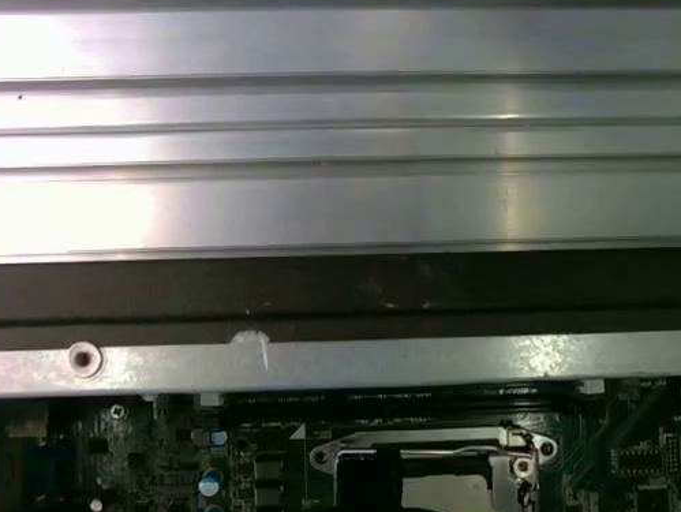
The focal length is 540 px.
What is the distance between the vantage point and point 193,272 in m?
0.07

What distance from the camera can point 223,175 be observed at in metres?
0.24

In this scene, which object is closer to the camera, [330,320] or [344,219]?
[330,320]

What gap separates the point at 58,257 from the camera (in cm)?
23.5

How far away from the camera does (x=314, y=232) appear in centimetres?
24.5

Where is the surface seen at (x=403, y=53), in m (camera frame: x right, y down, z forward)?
(0.029, -0.093, 0.251)

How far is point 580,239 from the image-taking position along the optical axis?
25.5 centimetres

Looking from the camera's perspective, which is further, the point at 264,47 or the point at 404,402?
the point at 264,47

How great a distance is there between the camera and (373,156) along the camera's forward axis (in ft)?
0.81

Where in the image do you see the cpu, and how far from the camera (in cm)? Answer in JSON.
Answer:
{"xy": [449, 490], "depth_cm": 21.5}

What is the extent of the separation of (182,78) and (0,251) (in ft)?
0.36

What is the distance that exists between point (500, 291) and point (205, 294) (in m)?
0.04

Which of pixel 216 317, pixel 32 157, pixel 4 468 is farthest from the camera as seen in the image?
pixel 32 157

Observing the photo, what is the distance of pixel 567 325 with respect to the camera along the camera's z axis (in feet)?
0.25

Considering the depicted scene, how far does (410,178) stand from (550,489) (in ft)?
0.48

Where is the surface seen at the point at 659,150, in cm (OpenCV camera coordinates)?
(14.8, -4.9, 25.3)

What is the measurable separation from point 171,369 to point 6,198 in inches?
8.23

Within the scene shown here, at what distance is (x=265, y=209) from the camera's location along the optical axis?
244 mm
